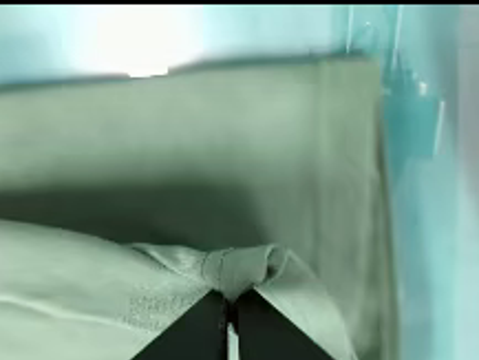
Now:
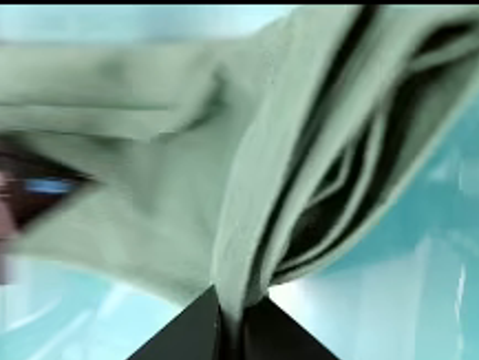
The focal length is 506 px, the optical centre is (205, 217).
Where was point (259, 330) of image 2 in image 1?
on the gripper
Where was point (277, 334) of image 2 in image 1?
on the gripper
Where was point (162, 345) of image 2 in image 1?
on the gripper
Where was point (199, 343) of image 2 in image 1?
on the gripper
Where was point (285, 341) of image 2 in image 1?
on the gripper
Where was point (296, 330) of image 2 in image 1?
on the gripper
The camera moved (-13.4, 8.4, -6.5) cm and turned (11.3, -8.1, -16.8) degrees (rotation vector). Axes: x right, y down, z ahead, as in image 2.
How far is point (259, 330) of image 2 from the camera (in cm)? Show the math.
Match in image 1: it moves with the camera, so can't triangulate
Estimated depth ≈ 13.2 cm
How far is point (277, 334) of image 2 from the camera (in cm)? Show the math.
Match in image 1: it moves with the camera, so can't triangulate
Estimated depth ≈ 12.6 cm
